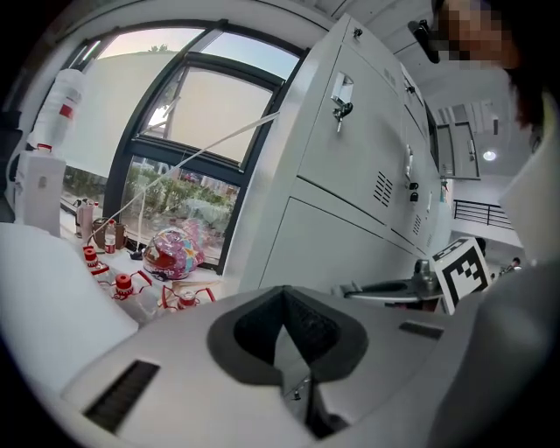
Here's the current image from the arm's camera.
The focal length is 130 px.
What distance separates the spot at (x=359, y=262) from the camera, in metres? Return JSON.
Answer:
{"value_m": 0.254}
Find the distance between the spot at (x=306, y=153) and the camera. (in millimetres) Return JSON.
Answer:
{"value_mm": 177}
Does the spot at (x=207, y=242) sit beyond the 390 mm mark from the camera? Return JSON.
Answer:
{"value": true}
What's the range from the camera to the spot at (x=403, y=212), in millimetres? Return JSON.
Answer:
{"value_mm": 296}
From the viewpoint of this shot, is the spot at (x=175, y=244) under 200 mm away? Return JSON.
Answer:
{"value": false}
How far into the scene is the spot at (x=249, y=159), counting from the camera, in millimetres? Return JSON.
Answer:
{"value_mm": 793}
